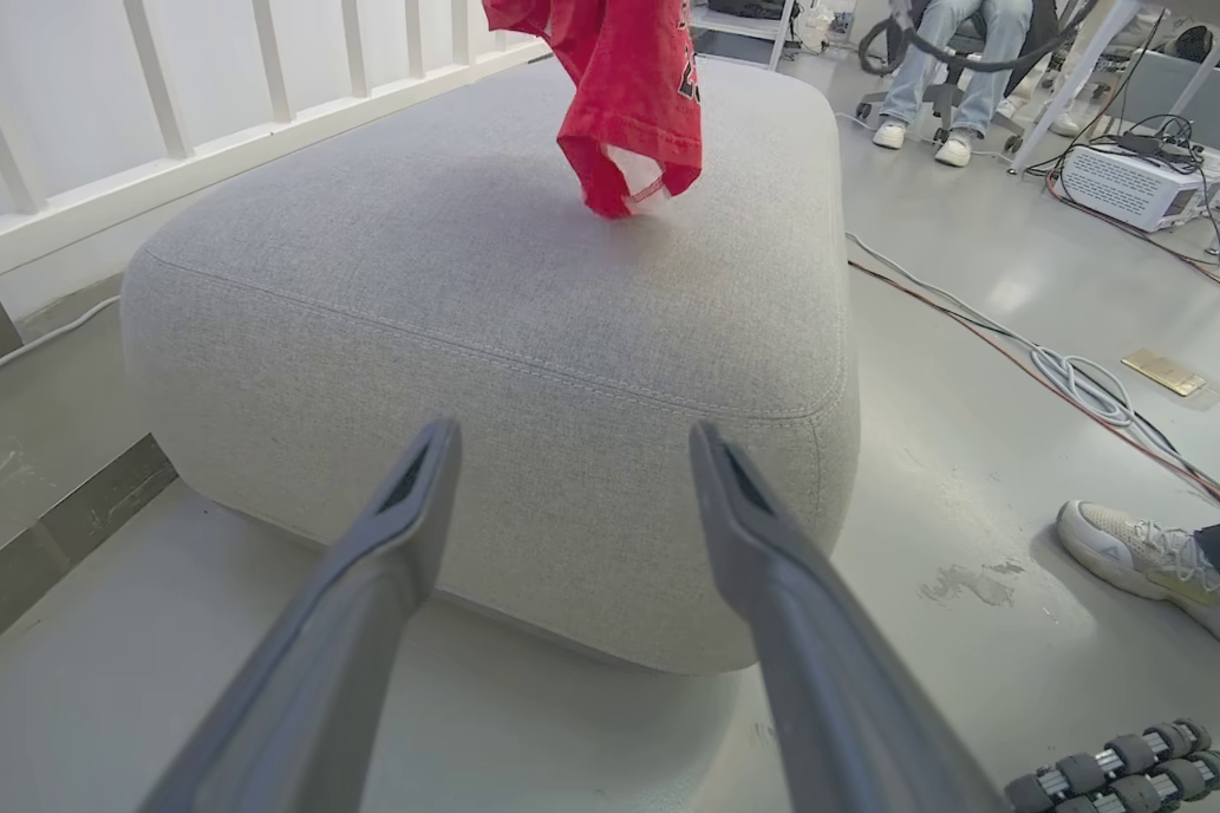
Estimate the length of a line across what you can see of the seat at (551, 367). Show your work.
Actual size ≈ 51.6 cm
Edge pixels: (127, 371), (857, 365)
Apparent size = √((857 - 127)² + (371 - 365)²) = 730 px
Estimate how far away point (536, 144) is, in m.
0.500
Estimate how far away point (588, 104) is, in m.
0.321
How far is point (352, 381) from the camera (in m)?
0.357
